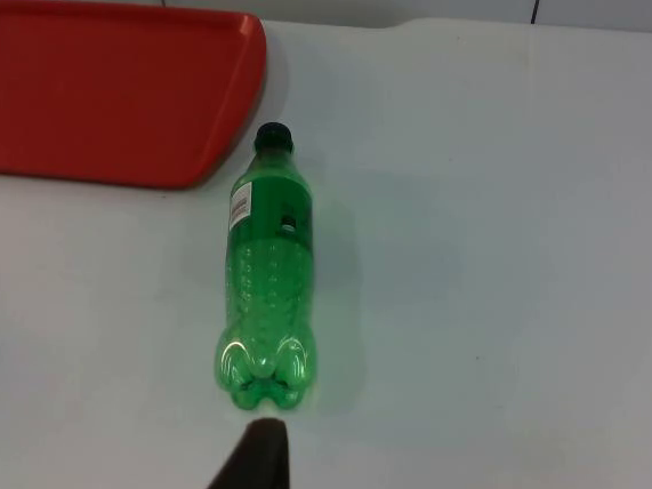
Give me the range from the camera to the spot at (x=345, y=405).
43.8 centimeters.
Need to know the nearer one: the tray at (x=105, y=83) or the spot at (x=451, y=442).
The spot at (x=451, y=442).
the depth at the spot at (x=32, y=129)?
61.7 centimeters.
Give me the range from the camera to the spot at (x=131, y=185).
57.4 centimeters.
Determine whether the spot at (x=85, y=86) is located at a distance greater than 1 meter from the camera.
No.
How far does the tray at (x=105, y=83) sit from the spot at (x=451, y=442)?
46.0 centimeters.
